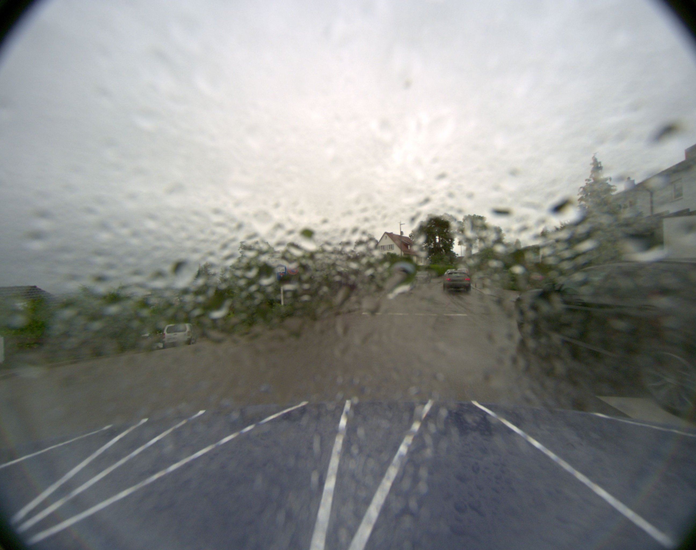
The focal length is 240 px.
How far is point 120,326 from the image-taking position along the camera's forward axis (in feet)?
53.0

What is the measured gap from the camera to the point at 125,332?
1613cm

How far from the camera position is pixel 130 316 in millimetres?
15871

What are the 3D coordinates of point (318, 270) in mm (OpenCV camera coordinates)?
(-1320, -297, 10354)

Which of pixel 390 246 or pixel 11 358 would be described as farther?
pixel 390 246

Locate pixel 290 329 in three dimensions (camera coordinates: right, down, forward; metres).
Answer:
(-2.16, 1.87, 8.93)

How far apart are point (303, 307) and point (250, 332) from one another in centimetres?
239

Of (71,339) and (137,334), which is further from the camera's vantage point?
(137,334)

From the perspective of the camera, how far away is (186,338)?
61.0ft

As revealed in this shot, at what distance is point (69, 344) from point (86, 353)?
143 cm

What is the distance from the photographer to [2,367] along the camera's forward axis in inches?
305

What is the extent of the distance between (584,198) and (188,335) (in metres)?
32.7

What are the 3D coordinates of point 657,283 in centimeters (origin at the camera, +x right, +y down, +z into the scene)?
(358, 7, 284)

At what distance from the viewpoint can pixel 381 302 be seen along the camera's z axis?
1378 centimetres

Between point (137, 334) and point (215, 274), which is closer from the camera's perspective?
point (137, 334)

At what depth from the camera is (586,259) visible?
13300mm

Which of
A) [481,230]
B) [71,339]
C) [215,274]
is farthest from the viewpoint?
[481,230]

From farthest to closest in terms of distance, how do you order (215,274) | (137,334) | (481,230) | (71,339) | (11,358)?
(481,230), (215,274), (137,334), (71,339), (11,358)

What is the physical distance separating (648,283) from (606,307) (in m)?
0.59

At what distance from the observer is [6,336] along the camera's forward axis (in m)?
8.10

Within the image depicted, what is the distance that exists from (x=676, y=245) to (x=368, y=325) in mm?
16472

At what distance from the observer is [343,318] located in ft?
31.2

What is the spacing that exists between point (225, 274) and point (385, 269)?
5601 centimetres
